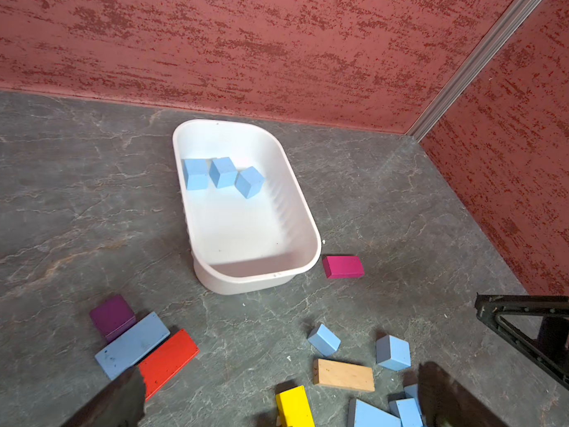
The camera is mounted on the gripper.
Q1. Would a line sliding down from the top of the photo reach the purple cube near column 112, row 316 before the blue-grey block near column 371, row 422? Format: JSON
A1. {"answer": "yes"}

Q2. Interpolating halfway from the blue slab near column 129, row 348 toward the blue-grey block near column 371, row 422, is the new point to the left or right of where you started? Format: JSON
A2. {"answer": "right"}

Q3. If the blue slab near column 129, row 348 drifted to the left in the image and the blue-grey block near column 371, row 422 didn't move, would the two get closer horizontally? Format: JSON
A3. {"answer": "no"}

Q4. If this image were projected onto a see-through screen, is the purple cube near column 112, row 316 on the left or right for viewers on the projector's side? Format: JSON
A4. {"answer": "left"}

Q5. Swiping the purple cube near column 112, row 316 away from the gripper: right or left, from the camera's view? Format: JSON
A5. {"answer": "left"}

